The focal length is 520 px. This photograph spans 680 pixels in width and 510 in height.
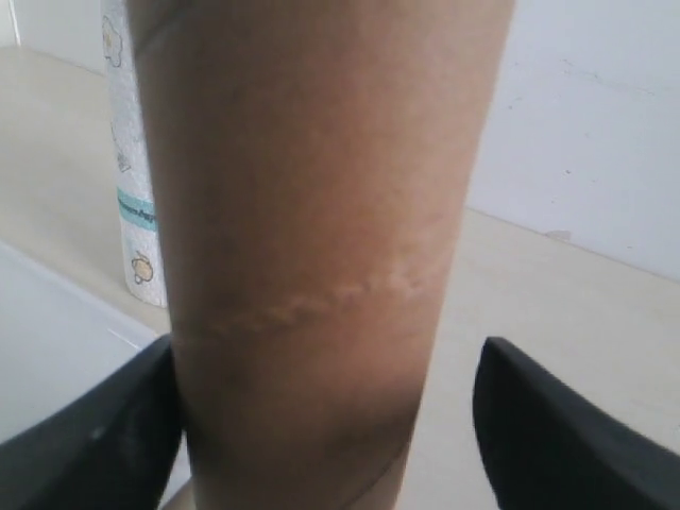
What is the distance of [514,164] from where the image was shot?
0.482m

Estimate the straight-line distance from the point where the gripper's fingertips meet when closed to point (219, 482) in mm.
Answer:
33

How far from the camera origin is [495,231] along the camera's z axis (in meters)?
0.496

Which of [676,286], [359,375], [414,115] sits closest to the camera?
[414,115]

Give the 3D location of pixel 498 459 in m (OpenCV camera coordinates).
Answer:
(0.032, 0.045, 0.105)

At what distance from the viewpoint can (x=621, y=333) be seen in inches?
15.40

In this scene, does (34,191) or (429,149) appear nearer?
(429,149)

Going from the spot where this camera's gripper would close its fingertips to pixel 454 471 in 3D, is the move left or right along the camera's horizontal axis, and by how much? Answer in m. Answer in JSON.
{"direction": "right", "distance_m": 0.062}

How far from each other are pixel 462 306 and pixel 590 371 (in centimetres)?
9.3

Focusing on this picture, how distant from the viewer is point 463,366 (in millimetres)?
344

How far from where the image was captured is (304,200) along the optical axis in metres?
0.064

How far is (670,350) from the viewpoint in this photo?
38.1 cm

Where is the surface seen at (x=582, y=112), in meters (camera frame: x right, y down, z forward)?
(0.201, -0.100, 0.435)

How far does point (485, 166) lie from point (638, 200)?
0.130m

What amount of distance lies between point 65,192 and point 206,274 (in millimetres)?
454

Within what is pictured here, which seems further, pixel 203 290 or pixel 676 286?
pixel 676 286

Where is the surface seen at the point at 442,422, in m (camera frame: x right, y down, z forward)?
(0.060, 0.109, 0.305)

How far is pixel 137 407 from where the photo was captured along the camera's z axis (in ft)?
0.288

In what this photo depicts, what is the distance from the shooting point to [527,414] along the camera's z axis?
9.2 centimetres

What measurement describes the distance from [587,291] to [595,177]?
0.099m

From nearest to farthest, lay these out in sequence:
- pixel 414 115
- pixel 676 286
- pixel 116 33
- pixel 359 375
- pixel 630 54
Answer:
1. pixel 414 115
2. pixel 359 375
3. pixel 116 33
4. pixel 630 54
5. pixel 676 286

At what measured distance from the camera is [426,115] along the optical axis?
0.201ft

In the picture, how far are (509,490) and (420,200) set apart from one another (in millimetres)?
66

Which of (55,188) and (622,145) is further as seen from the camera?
(55,188)

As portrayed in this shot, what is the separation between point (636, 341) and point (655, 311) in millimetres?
49

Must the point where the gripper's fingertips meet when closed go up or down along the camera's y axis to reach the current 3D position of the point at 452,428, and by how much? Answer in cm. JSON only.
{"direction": "down", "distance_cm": 8.0}

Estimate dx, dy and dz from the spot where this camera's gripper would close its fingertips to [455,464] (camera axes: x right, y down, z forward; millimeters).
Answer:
(63, 92, 163)
